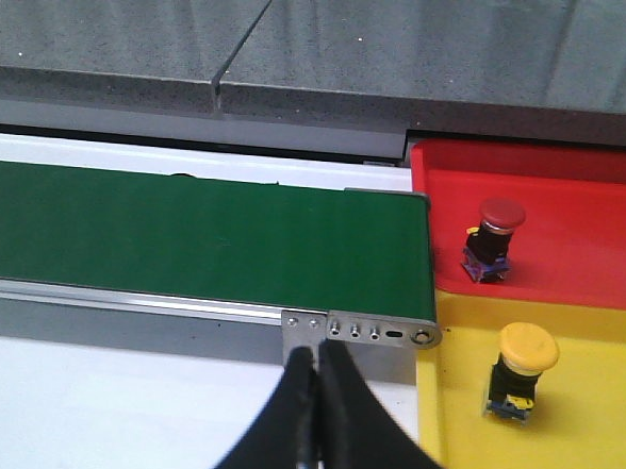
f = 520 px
approach-axis distance from fingertips to the yellow tray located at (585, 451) - 196 millimeters
approach-axis distance from fingertips to the yellow button located at (527, 346) - 200 millimeters
approach-axis distance from fingertips to the red button located at (504, 213) - 328 millimeters
the yellow tray L-R distance from jaws - right by 184 millimeters
the yellow button located at (527, 346) offset from gripper (L/R) - right by 135 millimeters
